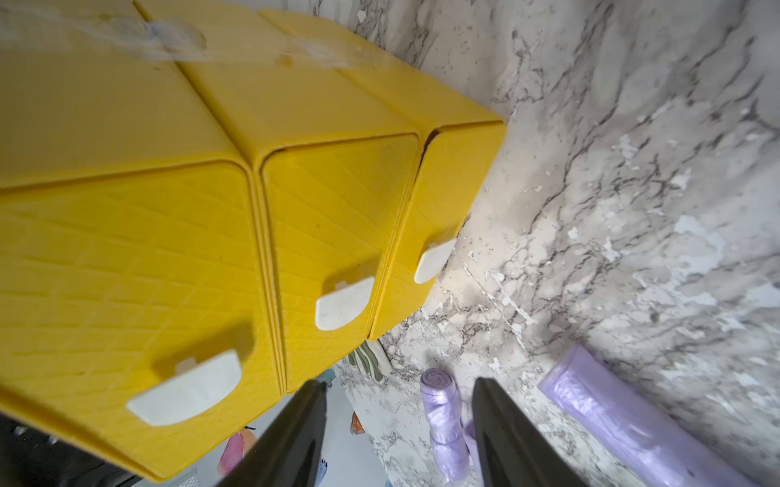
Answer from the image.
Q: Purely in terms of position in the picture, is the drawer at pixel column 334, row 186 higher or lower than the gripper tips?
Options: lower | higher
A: higher
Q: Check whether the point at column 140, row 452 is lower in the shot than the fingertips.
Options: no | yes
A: yes
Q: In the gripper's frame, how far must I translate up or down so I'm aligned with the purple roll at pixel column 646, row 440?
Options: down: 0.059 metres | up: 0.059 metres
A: down: 0.059 metres
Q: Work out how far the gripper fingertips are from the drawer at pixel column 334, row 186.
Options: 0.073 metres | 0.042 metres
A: 0.073 metres
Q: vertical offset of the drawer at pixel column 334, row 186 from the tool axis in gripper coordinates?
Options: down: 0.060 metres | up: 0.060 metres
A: up: 0.060 metres
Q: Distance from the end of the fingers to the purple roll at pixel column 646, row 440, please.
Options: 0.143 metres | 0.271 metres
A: 0.143 metres
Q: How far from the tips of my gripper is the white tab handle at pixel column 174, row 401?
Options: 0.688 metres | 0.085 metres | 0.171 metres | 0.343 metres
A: 0.085 metres
